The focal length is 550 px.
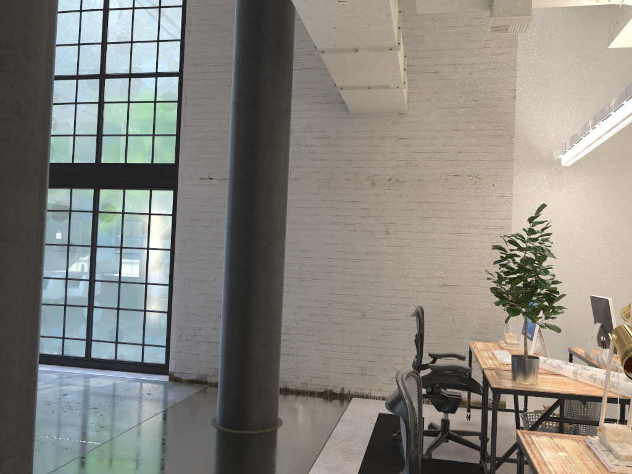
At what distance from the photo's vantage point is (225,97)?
20.2ft

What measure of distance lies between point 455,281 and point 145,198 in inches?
149

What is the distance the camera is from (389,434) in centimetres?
454

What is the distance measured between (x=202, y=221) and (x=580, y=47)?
14.1 feet

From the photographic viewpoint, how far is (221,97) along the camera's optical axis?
6152 mm

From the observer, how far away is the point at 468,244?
5548 millimetres

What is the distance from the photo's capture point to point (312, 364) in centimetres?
583

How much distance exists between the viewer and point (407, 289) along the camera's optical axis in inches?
223

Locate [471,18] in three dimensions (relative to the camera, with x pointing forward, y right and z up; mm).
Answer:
(5617, 1600, 2333)

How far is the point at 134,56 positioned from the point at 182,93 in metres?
1.05

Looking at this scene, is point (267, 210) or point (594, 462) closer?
point (594, 462)

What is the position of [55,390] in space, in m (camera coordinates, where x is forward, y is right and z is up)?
(5.52, -2.63, -1.47)

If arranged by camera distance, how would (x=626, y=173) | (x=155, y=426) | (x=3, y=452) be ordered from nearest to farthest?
(x=3, y=452) → (x=155, y=426) → (x=626, y=173)

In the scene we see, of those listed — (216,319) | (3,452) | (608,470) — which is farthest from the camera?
(216,319)

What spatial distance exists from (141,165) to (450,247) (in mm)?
3760

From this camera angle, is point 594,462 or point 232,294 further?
point 232,294

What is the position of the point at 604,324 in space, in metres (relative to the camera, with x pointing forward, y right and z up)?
(4.16, 2.19, -0.60)

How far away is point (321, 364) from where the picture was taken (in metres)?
5.81

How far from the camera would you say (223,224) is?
6094 mm

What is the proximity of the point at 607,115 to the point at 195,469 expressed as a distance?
3.58 metres

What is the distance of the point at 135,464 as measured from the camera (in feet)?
12.1

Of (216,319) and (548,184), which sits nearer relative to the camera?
(548,184)

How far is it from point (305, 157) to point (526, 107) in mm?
2306
